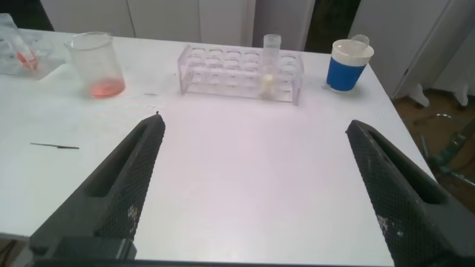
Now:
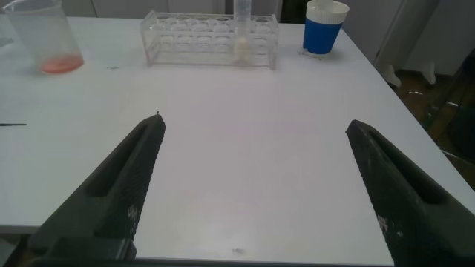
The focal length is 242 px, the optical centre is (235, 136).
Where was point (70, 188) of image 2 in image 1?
hidden
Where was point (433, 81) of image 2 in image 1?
[465, 103]
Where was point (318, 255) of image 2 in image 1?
out of view
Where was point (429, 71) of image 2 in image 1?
[461, 92]
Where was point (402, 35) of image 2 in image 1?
[434, 55]
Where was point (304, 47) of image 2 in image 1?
[328, 82]
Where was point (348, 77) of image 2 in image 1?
[367, 118]
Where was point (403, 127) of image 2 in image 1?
hidden
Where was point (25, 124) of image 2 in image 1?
[78, 148]
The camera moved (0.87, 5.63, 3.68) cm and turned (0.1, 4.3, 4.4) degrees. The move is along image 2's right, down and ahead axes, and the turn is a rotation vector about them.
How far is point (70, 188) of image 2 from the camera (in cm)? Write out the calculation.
Same point in image 1: hidden, so can't triangulate
Depth ~ 25.7 cm
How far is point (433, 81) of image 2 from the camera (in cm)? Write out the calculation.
Same point in image 1: (465, 103)
Lens distortion: small
Corrected for the turn = (465, 103) rotated by (-0.1, -4.3, -4.4) degrees = (430, 90)
Shift in y = 90 - 81 = 9 px, too small to triangulate
Depth ~ 166.3 cm
